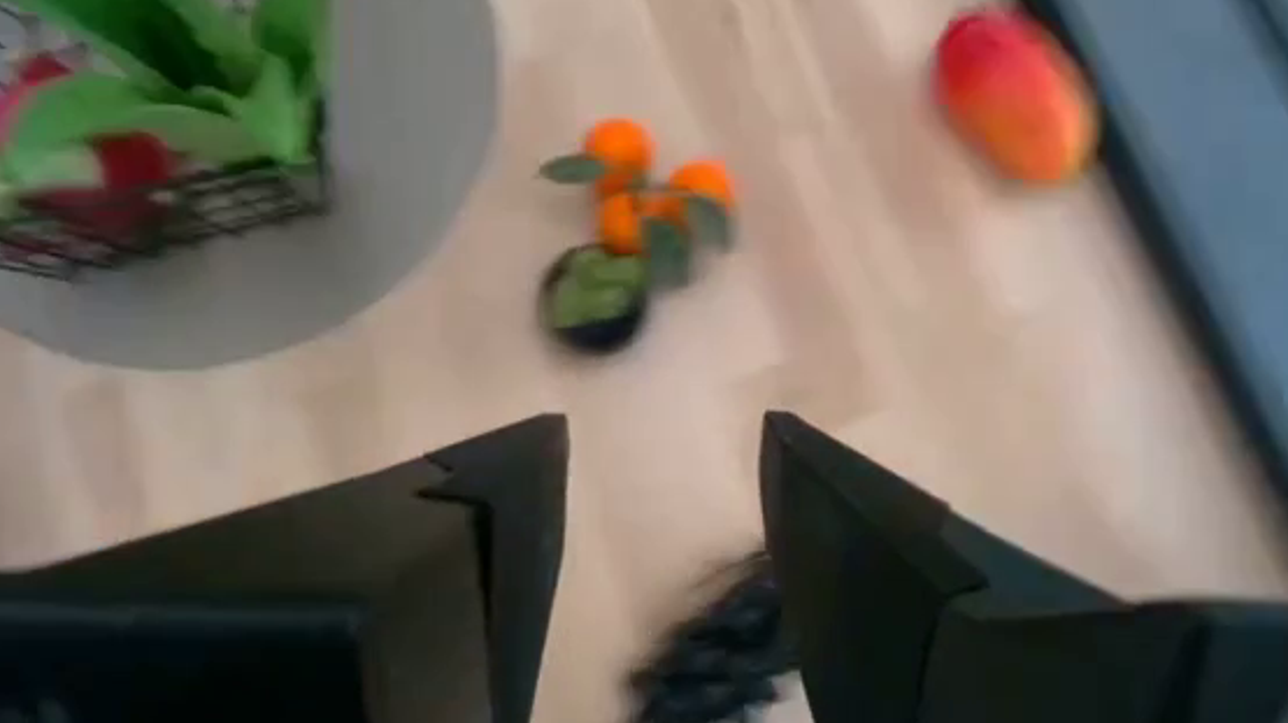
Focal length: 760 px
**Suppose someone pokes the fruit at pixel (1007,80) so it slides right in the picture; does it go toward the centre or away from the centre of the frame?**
away from the centre

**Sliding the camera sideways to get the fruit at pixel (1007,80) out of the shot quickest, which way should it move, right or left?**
left

